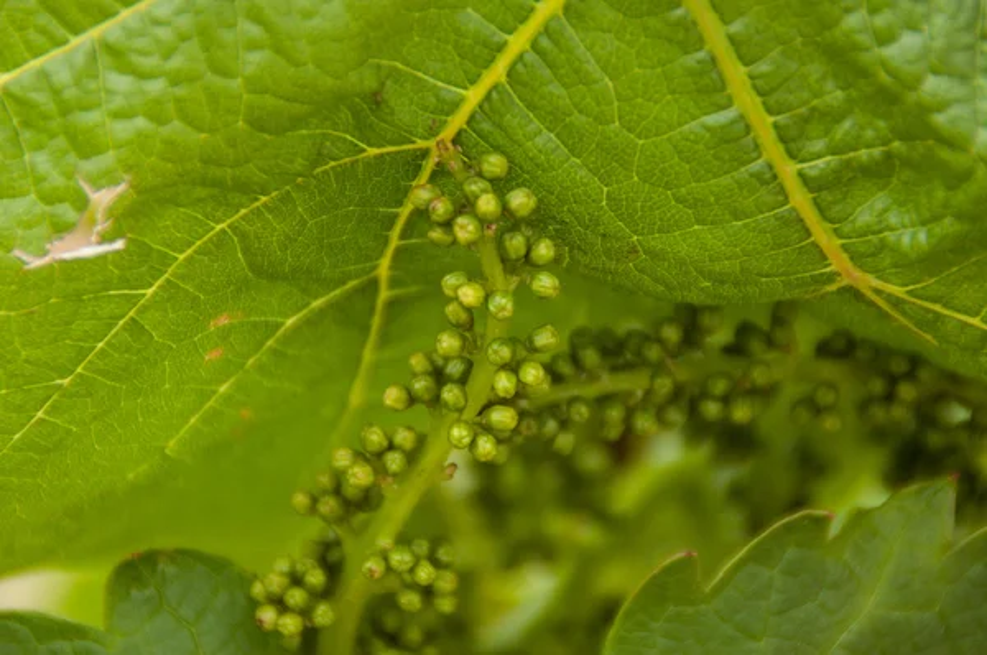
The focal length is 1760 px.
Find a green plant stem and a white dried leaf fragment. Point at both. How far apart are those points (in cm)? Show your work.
Green plant stem: at (593, 387), depth ≈ 17.3 cm
White dried leaf fragment: at (83, 231), depth ≈ 15.4 cm
Gap in the image plane ≈ 4.8 cm
Depth gap = 17.3 − 15.4 = 1.9 cm
Total distance = √(gap in the image plane² + depth gap²) = √(4.8² + 1.9²) = 5.2 cm
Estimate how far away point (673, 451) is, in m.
0.213
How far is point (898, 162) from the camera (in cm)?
14.9
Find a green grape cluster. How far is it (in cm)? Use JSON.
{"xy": [492, 300], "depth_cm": 15.0}
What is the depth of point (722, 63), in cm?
14.5
